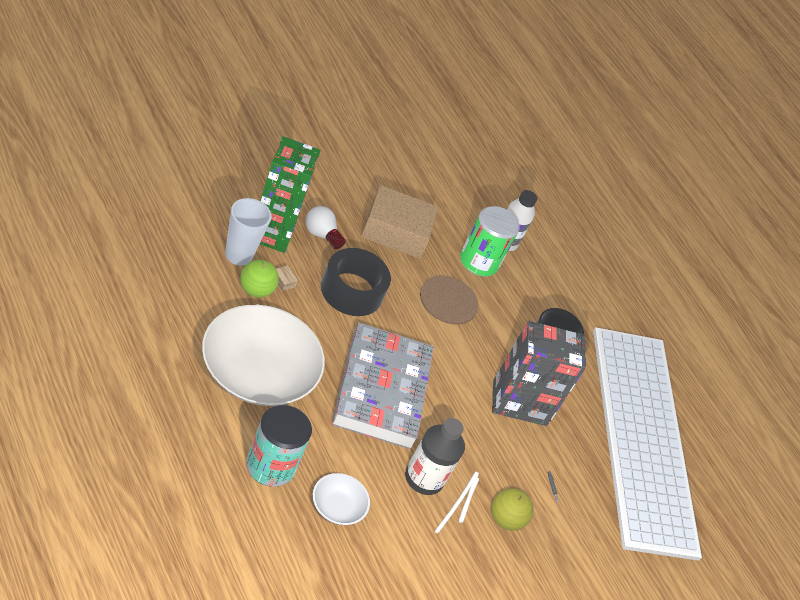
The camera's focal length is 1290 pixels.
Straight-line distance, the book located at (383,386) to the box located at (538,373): 0.24m.
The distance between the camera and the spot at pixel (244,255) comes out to 2.11m.
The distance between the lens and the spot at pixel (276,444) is 1.80m.
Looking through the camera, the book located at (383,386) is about 2.02m away.
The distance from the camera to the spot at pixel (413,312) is 2.17m.
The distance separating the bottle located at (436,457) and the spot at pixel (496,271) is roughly 0.51m.
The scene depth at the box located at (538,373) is 2.00m.
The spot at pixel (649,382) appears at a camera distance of 2.21m.
